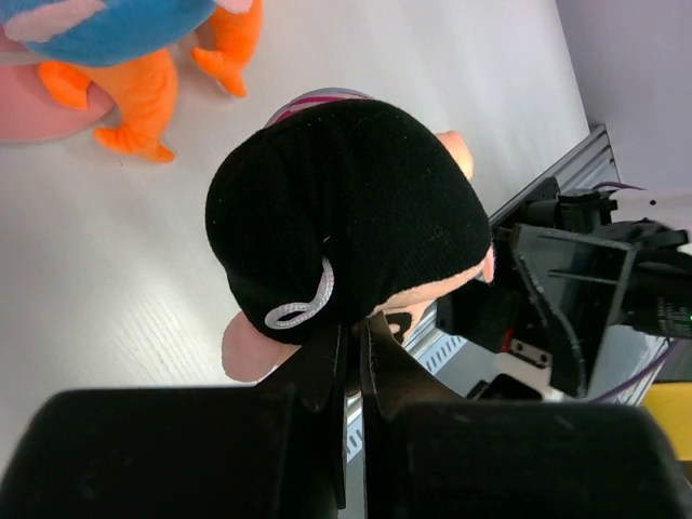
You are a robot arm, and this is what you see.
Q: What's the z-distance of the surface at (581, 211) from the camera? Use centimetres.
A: I'd estimate 56.2 cm.
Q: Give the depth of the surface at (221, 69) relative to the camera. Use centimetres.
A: Approximately 36.9 cm.
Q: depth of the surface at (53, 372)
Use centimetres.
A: It's 34.7 cm away.
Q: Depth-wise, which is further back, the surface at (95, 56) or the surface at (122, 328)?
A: The surface at (122, 328) is further away.
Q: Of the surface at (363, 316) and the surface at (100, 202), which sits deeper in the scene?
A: The surface at (100, 202), by depth.
